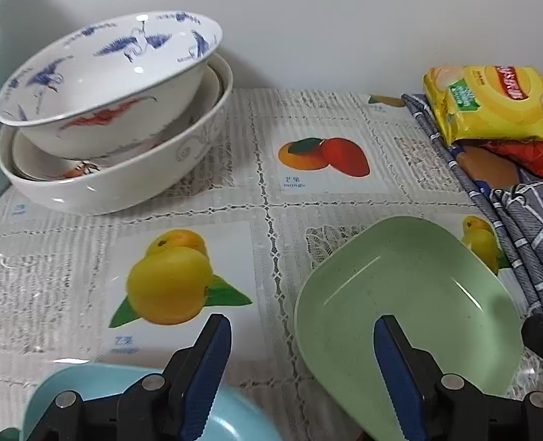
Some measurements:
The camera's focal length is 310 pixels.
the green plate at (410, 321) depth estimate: 18.8 cm
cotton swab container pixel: no cotton swab container in view
